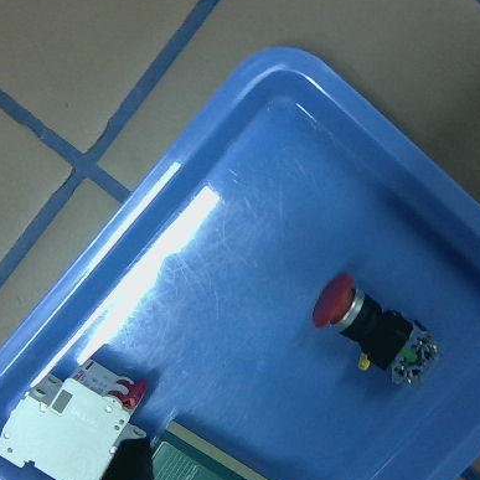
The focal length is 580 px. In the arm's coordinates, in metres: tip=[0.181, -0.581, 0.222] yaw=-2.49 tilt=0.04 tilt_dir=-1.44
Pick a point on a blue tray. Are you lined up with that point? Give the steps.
Blue tray: at (249, 102)
Spot straight below the gripper: (294, 302)
Error right in the image: about -0.025 m
Error up in the image: about 0.125 m
Image right, in the arm's axes = (cos(yaw), sin(yaw)) = (cos(-2.49), sin(-2.49)) = (-0.795, -0.606)
Image up, in the arm's axes = (-sin(yaw), cos(yaw)) = (0.606, -0.795)
Move = error right * image right + error up * image up = -0.025 * (-0.795, -0.606) + 0.125 * (0.606, -0.795) = (0.096, -0.084) m
Goal = tip + move = (0.181, -0.581) + (0.096, -0.084) = (0.277, -0.665) m
Length of the move = sqrt(0.096^2 + (-0.084)^2) = 0.128 m
Lined up (within 0.02 m)? 0.128 >= 0.02, so no
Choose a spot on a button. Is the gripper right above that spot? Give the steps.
Button: at (373, 328)
Spot straight below the gripper: (294, 302)
Error right in the image: about 0.047 m
Error up in the image: about -0.012 m
Image right, in the arm's axes = (cos(yaw), sin(yaw)) = (cos(-2.49), sin(-2.49)) = (-0.795, -0.606)
Image up, in the arm's axes = (-sin(yaw), cos(yaw)) = (0.606, -0.795)
Move = error right * image right + error up * image up = 0.047 * (-0.795, -0.606) + (-0.012) * (0.606, -0.795) = (-0.045, -0.019) m
Goal = tip + move = (0.181, -0.581) + (-0.045, -0.019) = (0.136, -0.600) m
Length of the move = sqrt((-0.045)^2 + (-0.019)^2) = 0.049 m
Lined up (within 0.02 m)? 0.049 >= 0.02, so no
